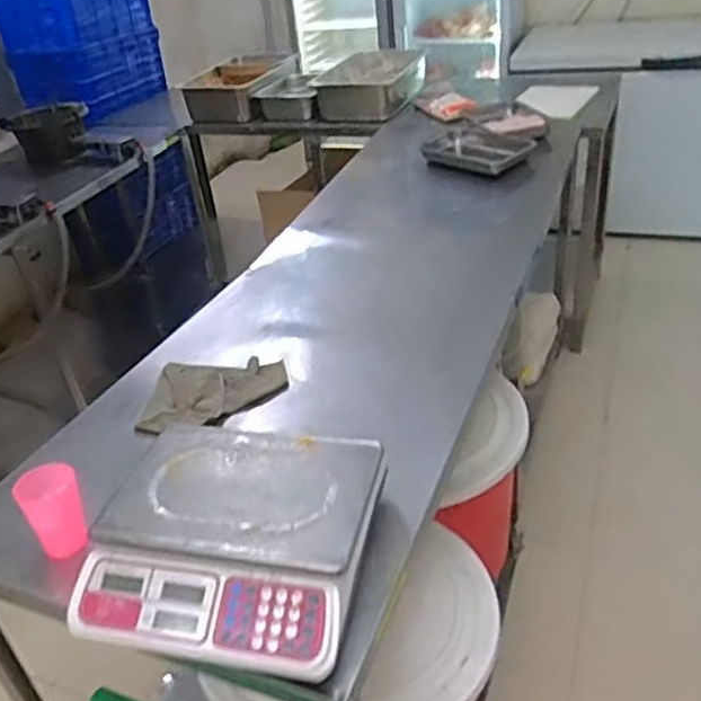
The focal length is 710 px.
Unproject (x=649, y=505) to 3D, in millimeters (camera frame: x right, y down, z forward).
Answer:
(777, 404, 1879)

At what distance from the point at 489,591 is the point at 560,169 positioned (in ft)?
4.74

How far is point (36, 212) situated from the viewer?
6.839 ft

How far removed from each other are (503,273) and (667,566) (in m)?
0.96

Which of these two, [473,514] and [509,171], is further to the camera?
[509,171]

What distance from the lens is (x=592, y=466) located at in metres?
2.00

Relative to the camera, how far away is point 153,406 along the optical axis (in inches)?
49.63

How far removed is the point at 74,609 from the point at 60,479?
0.634 ft

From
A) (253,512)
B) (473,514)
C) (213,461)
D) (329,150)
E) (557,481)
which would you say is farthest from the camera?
(329,150)

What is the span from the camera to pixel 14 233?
2.06m

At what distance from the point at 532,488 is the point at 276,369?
1.03 m

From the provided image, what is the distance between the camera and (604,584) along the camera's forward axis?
1797 millimetres

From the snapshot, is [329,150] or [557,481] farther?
[329,150]

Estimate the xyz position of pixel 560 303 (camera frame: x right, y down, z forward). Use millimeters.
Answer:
(730, -162, 2514)

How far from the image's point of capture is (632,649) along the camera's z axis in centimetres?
169.0

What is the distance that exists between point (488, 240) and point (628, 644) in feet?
3.85

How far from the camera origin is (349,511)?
864mm

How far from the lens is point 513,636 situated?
1734 millimetres

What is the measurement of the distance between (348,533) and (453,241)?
1.53 metres

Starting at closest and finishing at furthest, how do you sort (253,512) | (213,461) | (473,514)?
(253,512) < (213,461) < (473,514)

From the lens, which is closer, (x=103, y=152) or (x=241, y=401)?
(x=241, y=401)

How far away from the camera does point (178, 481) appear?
91.8 centimetres

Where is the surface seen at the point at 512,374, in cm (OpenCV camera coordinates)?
(36.9, 5.6, 164.2)
